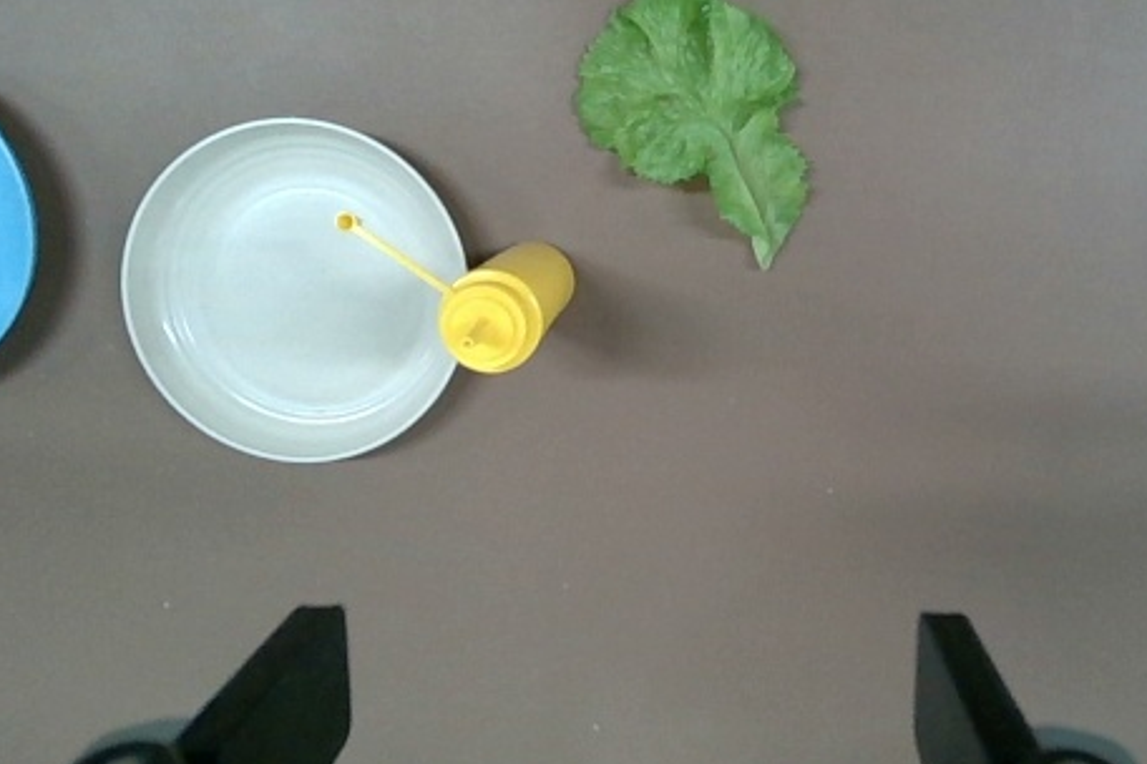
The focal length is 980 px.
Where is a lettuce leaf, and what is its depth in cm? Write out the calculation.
Pixel: (692, 109)
Endpoints: (602, 28), (807, 176)
Span in pixels = sqrt((807 - 602)^2 + (176 - 28)^2) = 253 px
Actual span: about 14.6 cm
Depth = focal length * actual span / span in pixels = 980 * 14.6 / 253 = 56.6 cm
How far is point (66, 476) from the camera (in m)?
0.590
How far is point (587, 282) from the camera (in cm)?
58.1
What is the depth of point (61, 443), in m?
0.588
